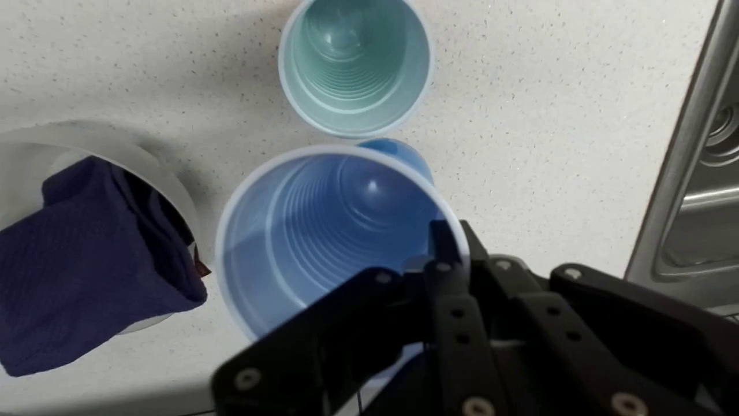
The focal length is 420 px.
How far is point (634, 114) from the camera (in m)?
0.433
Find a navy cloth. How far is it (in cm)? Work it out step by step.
Pixel: (99, 273)
Edge pixels: (44, 182), (112, 336)
Apparent size = √((112 - 44)² + (336 - 182)²) = 168 px
Actual size ≈ 15.1 cm
Distance from the camera = focal length × actual size / apparent size = 420 × 15.1 / 168 = 37.8 cm
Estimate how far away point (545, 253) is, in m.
0.529
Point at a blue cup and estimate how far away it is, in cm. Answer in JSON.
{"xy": [329, 212], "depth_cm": 23.7}
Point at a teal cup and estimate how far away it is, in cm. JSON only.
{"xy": [355, 59], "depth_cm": 35.3}
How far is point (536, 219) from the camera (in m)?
0.496
